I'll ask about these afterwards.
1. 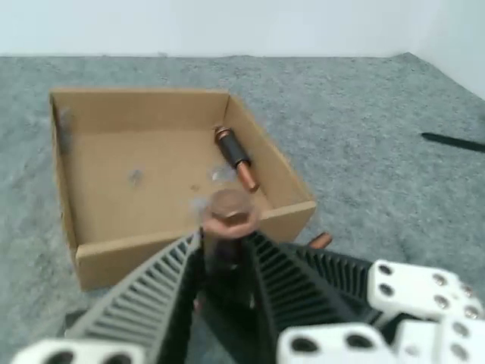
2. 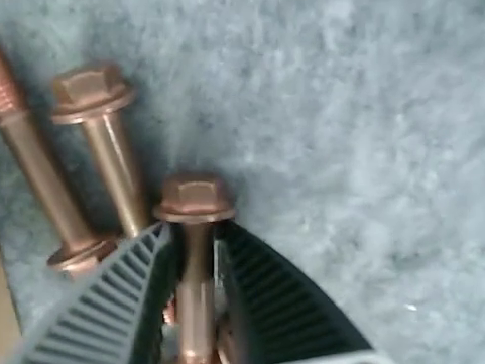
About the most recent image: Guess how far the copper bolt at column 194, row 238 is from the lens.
about 11.8 cm
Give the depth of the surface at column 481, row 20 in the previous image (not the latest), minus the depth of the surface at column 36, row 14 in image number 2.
52.1 cm
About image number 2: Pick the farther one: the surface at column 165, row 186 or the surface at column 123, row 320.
the surface at column 165, row 186
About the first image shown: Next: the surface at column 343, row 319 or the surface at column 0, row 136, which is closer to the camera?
the surface at column 343, row 319
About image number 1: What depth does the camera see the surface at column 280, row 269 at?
about 9.8 cm
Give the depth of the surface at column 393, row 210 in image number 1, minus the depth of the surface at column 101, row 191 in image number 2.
21.4 cm
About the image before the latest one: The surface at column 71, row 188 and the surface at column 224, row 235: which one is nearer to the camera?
the surface at column 224, row 235
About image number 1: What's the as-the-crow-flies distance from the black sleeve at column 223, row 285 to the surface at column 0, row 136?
about 27.9 cm
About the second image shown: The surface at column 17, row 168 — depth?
about 12.7 cm
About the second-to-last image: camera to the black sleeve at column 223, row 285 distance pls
about 12.9 cm
